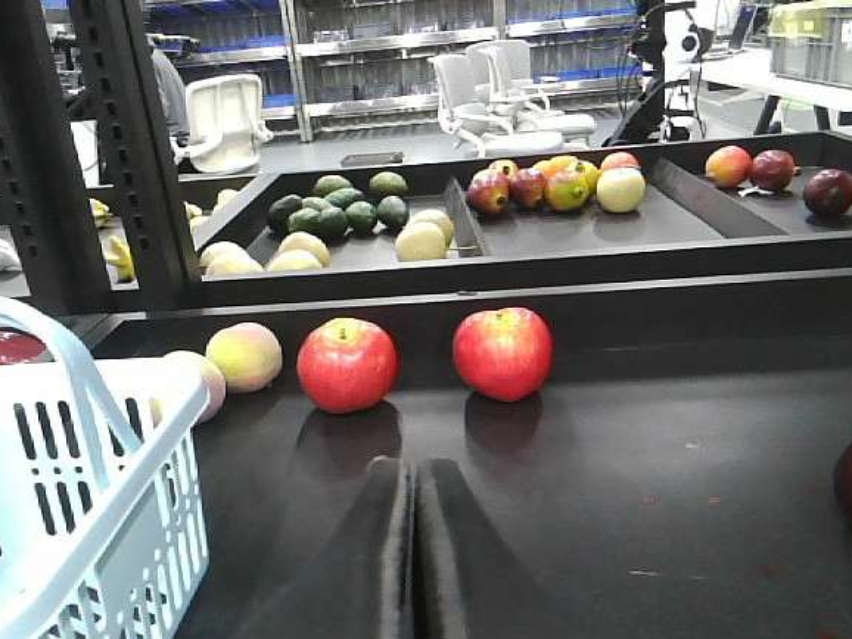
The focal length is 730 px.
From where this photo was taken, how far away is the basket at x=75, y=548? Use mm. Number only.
324

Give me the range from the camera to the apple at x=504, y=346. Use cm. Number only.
69.2

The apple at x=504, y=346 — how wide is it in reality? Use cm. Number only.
9.5

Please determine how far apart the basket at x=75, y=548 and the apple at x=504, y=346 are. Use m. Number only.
0.445

